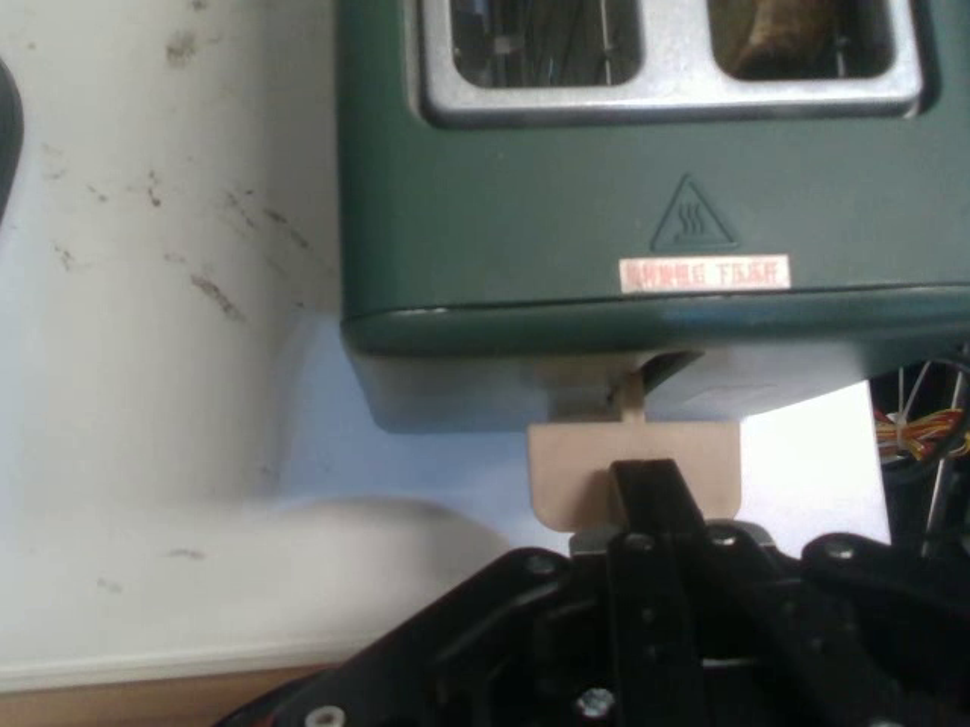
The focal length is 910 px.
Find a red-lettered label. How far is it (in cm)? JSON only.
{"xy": [719, 273], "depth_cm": 16.3}
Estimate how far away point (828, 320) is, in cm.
16.8
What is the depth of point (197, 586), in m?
0.297
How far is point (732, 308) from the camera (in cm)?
16.5
